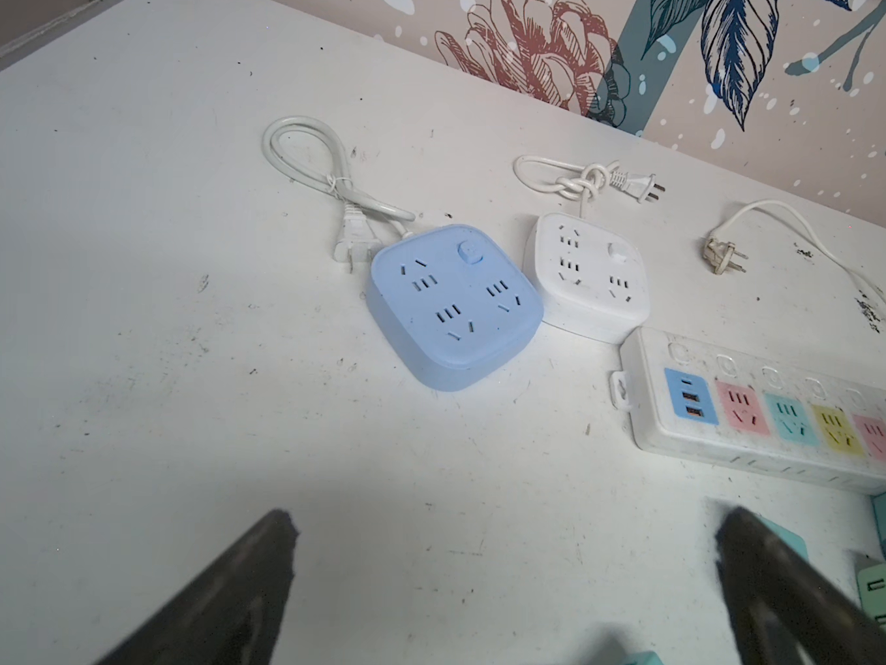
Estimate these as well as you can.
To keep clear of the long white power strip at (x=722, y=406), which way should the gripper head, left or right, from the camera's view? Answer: left
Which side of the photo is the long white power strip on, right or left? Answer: right
